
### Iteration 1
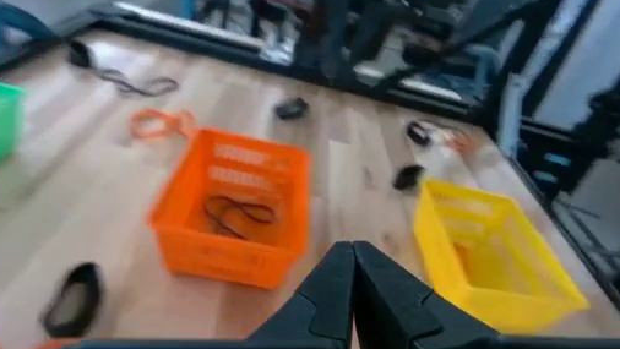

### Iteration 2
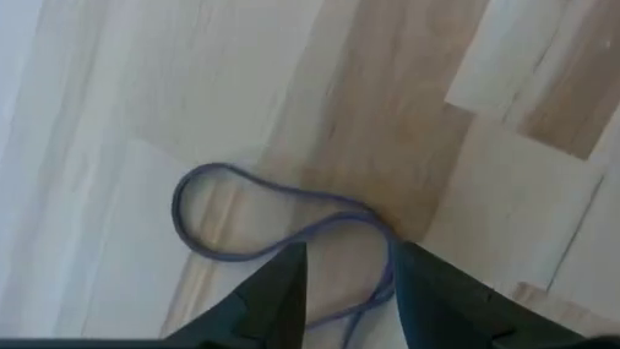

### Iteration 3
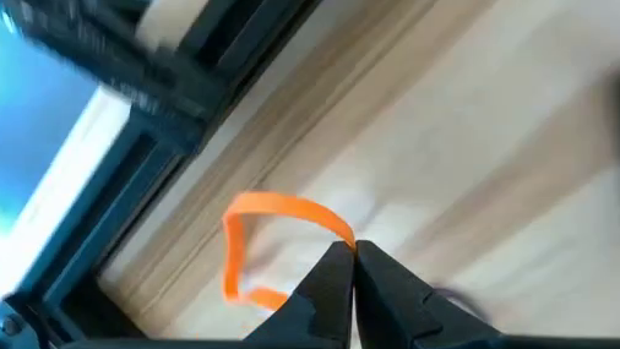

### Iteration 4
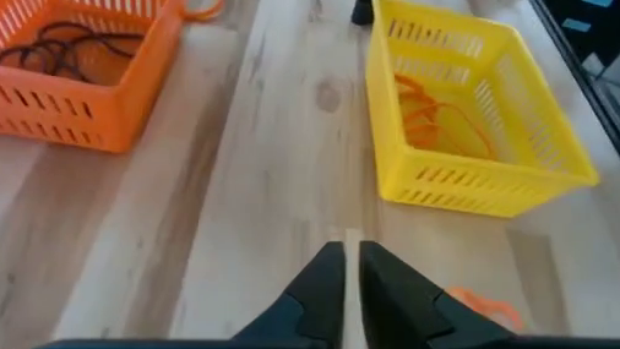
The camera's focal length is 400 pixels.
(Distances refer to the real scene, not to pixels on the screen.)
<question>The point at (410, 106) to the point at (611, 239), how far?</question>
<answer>Approximately 163 mm</answer>
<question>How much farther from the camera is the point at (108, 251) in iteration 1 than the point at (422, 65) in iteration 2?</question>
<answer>193 mm</answer>
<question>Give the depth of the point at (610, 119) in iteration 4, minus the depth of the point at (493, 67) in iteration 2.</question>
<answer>238 mm</answer>
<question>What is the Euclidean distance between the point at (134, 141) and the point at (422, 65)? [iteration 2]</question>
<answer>Approximately 95 mm</answer>
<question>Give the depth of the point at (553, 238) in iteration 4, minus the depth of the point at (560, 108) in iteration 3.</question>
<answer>137 mm</answer>
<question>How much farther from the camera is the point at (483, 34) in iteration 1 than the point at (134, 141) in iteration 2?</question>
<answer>560 mm</answer>
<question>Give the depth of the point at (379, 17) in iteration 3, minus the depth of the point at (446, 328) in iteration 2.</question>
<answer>49 mm</answer>
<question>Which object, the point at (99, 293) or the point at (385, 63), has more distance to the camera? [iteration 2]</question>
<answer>The point at (99, 293)</answer>
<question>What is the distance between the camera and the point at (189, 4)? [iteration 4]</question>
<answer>Approximately 326 mm</answer>
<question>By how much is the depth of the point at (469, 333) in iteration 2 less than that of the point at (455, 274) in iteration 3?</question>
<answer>68 mm</answer>
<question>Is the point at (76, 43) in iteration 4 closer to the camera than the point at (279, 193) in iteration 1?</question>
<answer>Yep</answer>
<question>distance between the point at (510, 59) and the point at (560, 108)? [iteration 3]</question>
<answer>Approximately 20 mm</answer>
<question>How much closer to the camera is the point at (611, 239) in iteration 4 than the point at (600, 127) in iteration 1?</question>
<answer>520 mm</answer>
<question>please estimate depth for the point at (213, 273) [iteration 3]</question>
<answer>Approximately 160 mm</answer>
